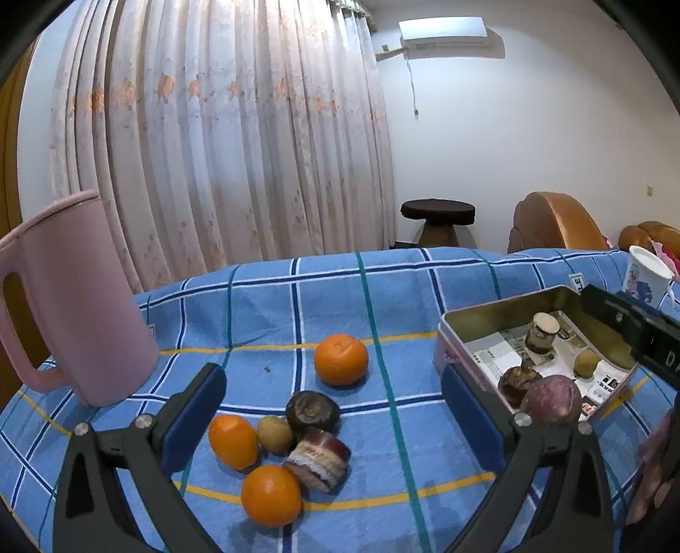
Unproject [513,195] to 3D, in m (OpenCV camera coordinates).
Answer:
(1.653, -0.868, 1.833)

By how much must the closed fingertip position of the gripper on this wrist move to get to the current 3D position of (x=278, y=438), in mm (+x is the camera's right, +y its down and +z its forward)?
(-36, 64, 21)

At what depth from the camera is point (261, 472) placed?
0.116 metres

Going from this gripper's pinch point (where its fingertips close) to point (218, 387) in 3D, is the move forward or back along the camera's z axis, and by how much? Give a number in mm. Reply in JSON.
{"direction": "back", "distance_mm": 34}

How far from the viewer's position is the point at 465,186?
2.041 m

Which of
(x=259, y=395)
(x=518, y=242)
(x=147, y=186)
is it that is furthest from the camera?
(x=518, y=242)

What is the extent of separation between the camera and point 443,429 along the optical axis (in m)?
0.159

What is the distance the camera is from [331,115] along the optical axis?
140.7 centimetres

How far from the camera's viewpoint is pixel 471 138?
70.81 inches

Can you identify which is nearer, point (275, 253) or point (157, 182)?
point (157, 182)

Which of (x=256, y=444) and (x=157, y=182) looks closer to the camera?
(x=256, y=444)

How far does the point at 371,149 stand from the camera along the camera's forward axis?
74.67 inches

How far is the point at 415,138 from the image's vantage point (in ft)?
6.709

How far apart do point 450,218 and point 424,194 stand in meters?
0.656

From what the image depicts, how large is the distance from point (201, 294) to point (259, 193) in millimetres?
959

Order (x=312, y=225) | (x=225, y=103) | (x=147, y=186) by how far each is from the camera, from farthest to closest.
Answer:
(x=312, y=225) → (x=225, y=103) → (x=147, y=186)

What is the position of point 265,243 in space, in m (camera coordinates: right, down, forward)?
(-0.324, -0.228, 1.218)

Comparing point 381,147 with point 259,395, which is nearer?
point 259,395

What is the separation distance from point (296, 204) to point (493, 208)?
1864 mm

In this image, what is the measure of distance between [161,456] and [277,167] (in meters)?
1.285

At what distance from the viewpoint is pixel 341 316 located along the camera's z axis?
0.898 ft

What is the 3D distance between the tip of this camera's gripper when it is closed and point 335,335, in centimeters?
9.5

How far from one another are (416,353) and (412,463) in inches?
4.57

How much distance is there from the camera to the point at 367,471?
14.0 centimetres

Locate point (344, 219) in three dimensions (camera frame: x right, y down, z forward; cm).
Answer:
(8.4, -49.1, 174.6)

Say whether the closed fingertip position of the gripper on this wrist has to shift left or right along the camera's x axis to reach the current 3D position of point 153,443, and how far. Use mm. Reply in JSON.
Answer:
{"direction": "left", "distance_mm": 53}

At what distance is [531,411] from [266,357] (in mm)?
239
